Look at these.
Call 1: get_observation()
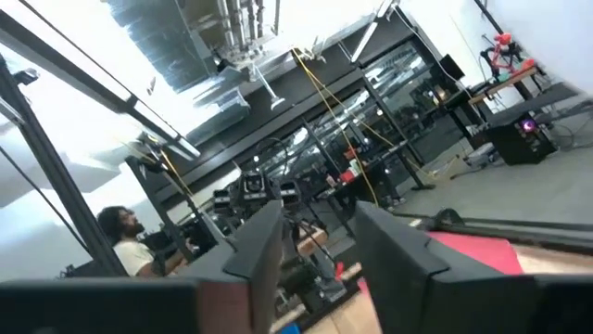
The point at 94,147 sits 11.5 ft from the camera.
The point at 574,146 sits 9.1 ft from the camera.
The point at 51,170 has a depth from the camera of 2.4 ft.
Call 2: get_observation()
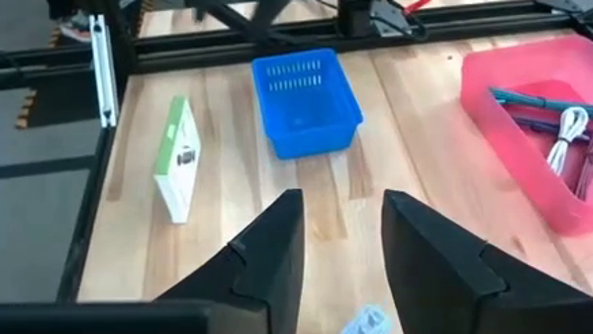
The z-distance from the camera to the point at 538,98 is 1.8 ft.
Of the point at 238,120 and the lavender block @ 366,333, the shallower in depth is the lavender block @ 366,333.
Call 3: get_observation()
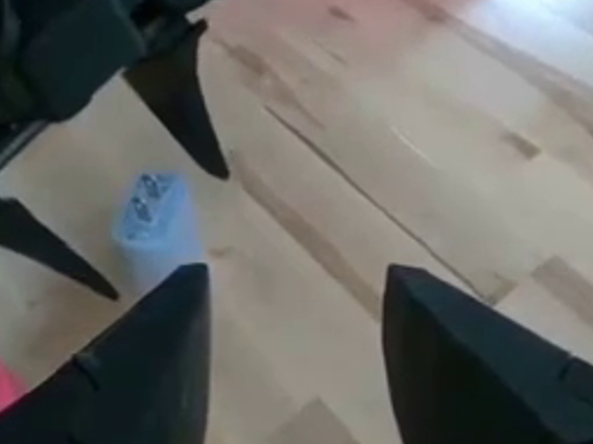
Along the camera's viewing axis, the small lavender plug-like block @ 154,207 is 1.1 ft out.
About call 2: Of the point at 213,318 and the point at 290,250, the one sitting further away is the point at 290,250.
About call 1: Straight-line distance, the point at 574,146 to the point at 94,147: 16.4 ft.
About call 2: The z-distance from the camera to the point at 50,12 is 7.7 ft.
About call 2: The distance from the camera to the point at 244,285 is 0.2 ft.
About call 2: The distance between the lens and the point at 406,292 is 0.3 ft.
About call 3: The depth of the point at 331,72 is 1.4 ft.
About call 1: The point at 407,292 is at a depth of 0.2 ft.
